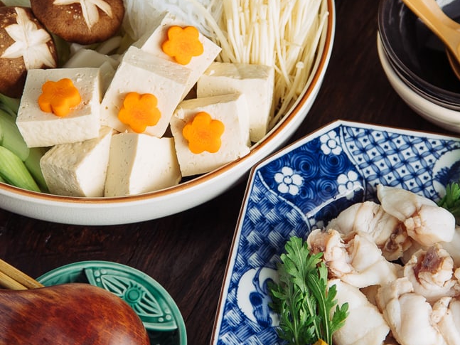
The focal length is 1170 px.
What's the depth to the wooden spoon at column 456, row 36? 76.3 centimetres.
Depth estimate for the tofu cube at column 144, row 83, please. 71.8 centimetres.
Judging from the image, how far is the surface at column 220, row 143 from the wooden spoon at column 456, row 36? 17.4 centimetres.
The surface at column 360, row 26 vs the surface at column 345, row 309: how much deeper into the scene is the first? 15.3 centimetres.
